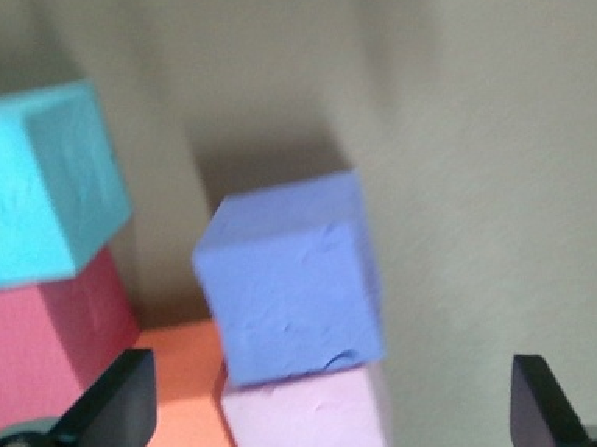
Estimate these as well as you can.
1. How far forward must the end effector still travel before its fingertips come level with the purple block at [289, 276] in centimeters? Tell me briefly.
6.3 cm from the fingertips.
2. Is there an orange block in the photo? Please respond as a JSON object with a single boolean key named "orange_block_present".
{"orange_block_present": true}
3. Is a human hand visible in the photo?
No, there is no human hand visible in the photo.
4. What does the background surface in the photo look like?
The background is a plain, greyish-beige surface with some soft shadows on it.
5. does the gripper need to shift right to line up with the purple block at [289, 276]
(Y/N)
N
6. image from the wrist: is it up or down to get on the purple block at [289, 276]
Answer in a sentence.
Go up to aim at the purple block at [289, 276].
